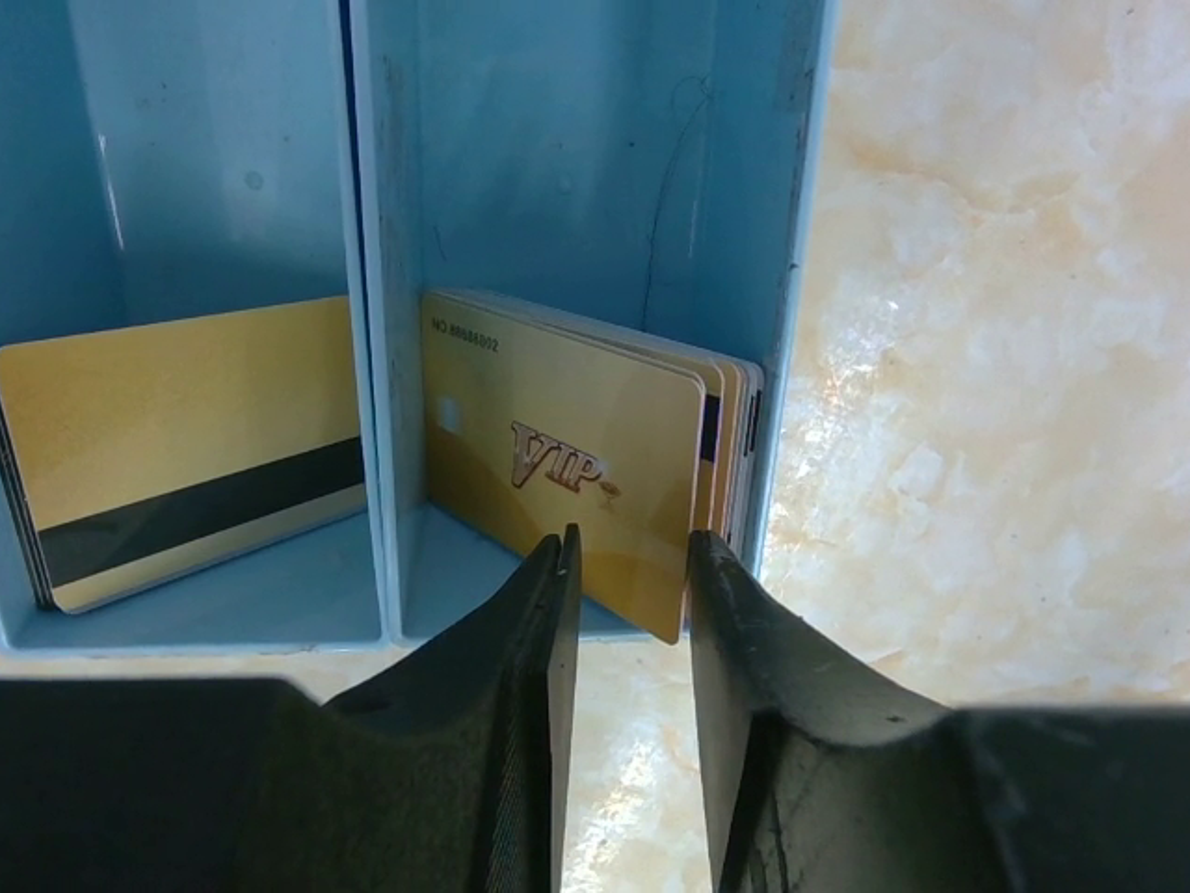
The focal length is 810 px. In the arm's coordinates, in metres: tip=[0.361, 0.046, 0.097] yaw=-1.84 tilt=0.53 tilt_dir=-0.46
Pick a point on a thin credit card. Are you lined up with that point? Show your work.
Thin credit card: pixel (173, 426)
Spot straight below the gripper: (627, 527)
Error right in the image ≈ -0.091 m
Error up in the image ≈ 0.017 m
Image right, in the arm's axes = (cos(yaw), sin(yaw)) = (cos(-1.84), sin(-1.84)) = (-0.266, -0.964)
Image up, in the arm's axes = (-sin(yaw), cos(yaw)) = (0.964, -0.266)
Move = error right · image right + error up · image up = -0.091 · (-0.266, -0.964) + 0.017 · (0.964, -0.266) = (0.041, 0.083) m
Target = tip + move = (0.361, 0.046) + (0.041, 0.083) = (0.402, 0.129) m
Distance to move = √(0.041² + 0.083²) = 0.093 m
Lined up (within 0.02 m)? 0.093 ≥ 0.02, so no
